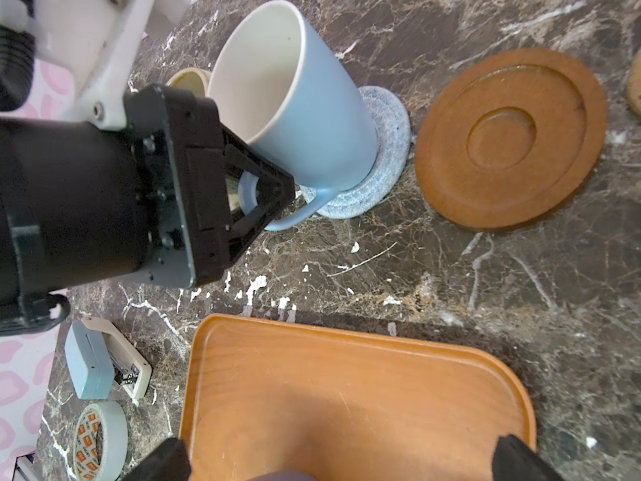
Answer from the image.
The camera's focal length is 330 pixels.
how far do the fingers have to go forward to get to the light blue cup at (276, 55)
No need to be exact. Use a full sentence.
The light blue cup at (276, 55) lies ahead of the gripper tips, along the gripper axis, by 0.19 meters.

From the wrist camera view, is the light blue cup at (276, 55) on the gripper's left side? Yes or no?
Yes

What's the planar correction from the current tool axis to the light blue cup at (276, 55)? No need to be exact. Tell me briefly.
Shift 0.04 meters left and 0.10 meters up.

